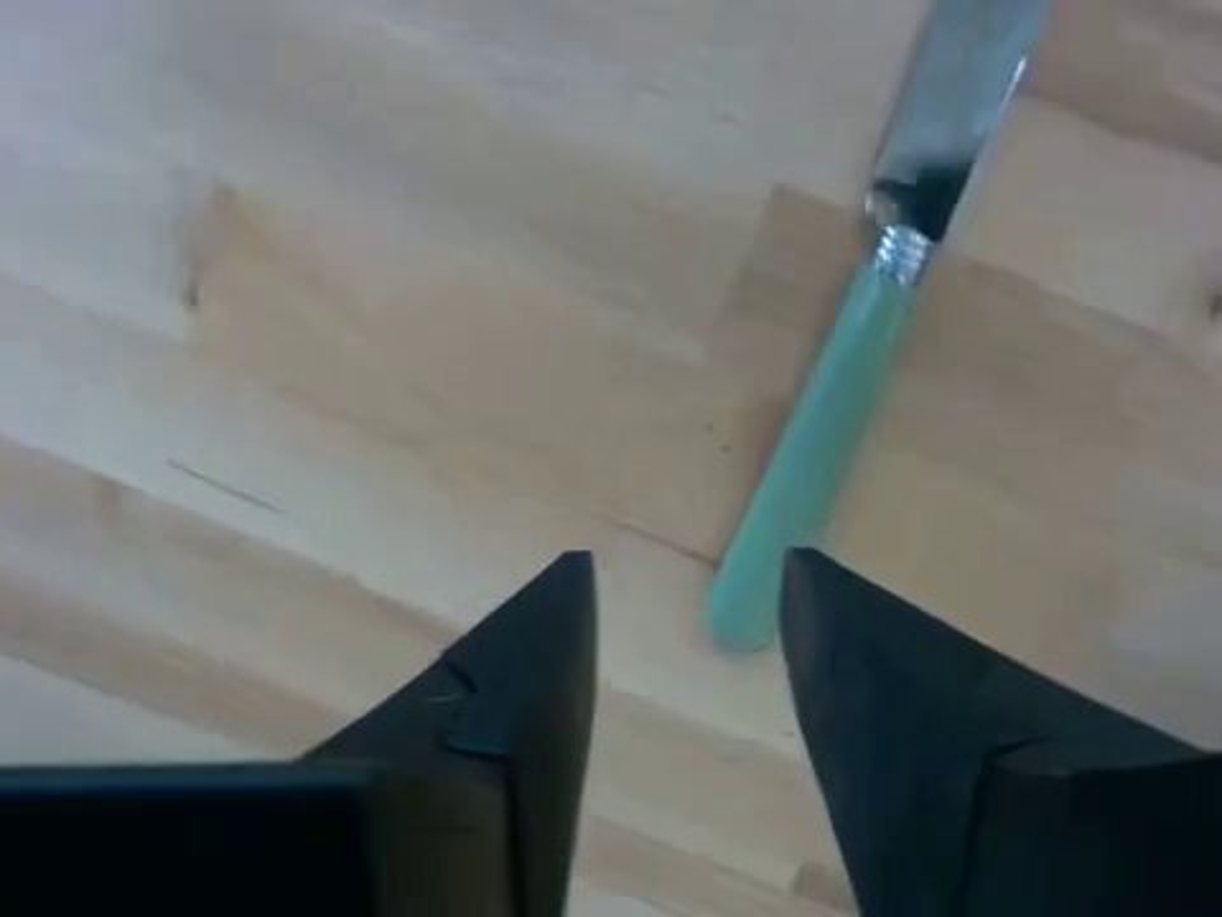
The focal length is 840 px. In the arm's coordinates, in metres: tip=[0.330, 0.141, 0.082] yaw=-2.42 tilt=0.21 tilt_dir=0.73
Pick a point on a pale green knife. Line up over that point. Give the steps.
Pale green knife: at (818, 447)
Going straight down, the gripper lands at: (752, 402)
Error right in the image ≈ 0.015 m
Error up in the image ≈ -0.008 m
Image right, in the arm's axes = (cos(yaw), sin(yaw)) = (cos(-2.42), sin(-2.42)) = (-0.751, -0.661)
Image up, in the arm's axes = (-sin(yaw), cos(yaw)) = (0.661, -0.751)
Move = error right × image right + error up × image up = 0.015 × (-0.751, -0.661) + (-0.008) × (0.661, -0.751) = (-0.017, -0.004) m
New position = tip + move = (0.330, 0.141) + (-0.017, -0.004) = (0.313, 0.137) m
Length of the move = √((-0.017)² + (-0.004)²) = 0.017 m
Lined up to begin with (within 0.02 m)? 0.017 < 0.02, so yes
